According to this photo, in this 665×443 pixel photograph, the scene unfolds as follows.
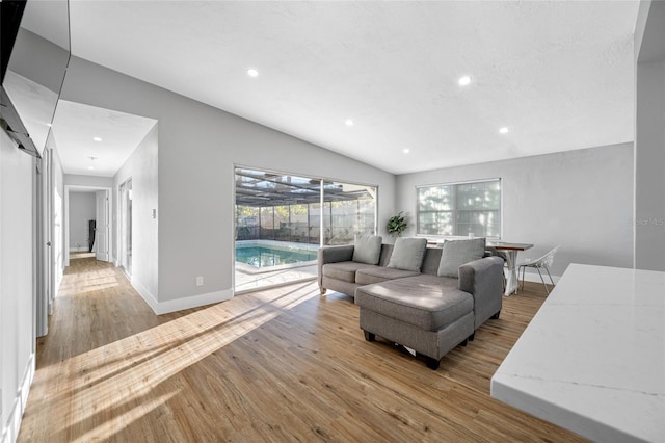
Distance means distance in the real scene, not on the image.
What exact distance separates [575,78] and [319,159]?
3.60m

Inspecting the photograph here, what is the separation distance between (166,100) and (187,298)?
2466mm

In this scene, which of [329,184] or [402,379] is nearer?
[402,379]

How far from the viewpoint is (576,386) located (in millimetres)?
412

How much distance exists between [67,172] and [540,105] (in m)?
9.22

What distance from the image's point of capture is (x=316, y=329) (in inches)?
115

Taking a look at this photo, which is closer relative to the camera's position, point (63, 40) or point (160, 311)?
point (63, 40)

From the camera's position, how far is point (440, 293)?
2.48m

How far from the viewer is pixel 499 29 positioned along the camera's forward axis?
2213 millimetres

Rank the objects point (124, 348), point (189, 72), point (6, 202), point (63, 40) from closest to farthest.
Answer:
point (63, 40) < point (6, 202) < point (124, 348) < point (189, 72)

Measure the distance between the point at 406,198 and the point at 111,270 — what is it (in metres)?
6.75

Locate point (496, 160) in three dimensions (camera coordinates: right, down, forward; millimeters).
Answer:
(3112, -1156, 5379)

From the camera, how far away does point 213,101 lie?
12.0 ft

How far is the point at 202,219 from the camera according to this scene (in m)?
3.73

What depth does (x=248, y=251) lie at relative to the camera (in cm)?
493

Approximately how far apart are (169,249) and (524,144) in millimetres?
5337

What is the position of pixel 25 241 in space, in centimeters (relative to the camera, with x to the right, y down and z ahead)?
(-219, 14, 202)

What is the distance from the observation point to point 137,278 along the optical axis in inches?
171

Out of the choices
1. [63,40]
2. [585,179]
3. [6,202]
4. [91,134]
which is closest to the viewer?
[63,40]

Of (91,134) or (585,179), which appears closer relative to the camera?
(91,134)

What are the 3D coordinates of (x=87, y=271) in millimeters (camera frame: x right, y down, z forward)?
(-5113, 1053, 5910)

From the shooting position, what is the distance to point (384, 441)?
58.0 inches

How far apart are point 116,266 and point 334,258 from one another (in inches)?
212
